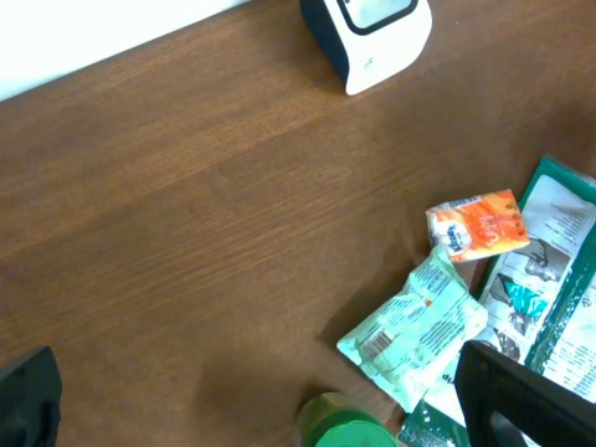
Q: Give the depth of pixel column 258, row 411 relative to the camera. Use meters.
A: 0.352 m from the camera.
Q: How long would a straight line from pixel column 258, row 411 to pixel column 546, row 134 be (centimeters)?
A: I get 39.4 cm.
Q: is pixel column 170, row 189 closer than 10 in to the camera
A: no
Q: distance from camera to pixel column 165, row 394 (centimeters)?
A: 34.5 cm from the camera.
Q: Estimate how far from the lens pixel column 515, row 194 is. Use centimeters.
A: About 41.7 cm from the camera.
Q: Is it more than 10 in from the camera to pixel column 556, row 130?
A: yes
